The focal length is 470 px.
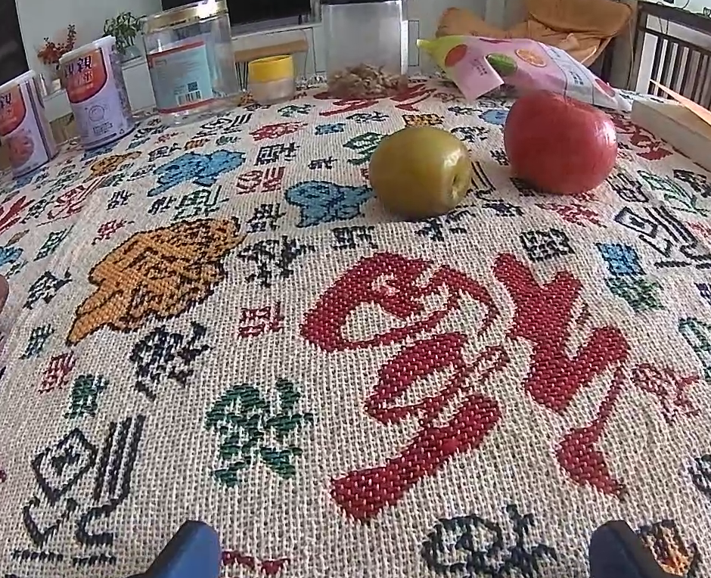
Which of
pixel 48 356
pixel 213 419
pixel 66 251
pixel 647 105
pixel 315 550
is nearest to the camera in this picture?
pixel 315 550

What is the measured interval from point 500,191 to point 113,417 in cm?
22.8

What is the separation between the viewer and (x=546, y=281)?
0.624 ft

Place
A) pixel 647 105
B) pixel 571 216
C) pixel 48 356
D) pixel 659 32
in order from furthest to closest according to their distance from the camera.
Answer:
pixel 659 32 > pixel 647 105 > pixel 571 216 > pixel 48 356

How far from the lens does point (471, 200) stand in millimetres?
251

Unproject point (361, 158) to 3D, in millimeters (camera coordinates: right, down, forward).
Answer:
(2, -88, 303)

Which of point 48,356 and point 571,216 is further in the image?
point 571,216

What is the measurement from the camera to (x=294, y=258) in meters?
0.212

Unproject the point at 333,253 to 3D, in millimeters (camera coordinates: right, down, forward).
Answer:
(-10, -16, 212)

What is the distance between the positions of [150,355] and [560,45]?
180.7 centimetres

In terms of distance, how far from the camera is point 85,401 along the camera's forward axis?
0.518 feet

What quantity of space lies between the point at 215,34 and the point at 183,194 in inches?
9.03

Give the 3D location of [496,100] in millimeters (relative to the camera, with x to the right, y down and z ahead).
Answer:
(133, -195, 427)

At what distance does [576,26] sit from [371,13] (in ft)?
6.631

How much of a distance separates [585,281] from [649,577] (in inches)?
5.63

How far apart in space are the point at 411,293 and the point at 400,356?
3.7cm

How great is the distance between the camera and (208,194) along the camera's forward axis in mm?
288

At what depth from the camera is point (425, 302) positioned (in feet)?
0.602

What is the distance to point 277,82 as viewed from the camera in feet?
1.459

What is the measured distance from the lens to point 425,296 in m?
0.187

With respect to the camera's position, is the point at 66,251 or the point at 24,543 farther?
the point at 66,251

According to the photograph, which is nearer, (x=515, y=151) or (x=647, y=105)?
(x=515, y=151)

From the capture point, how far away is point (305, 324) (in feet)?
0.588
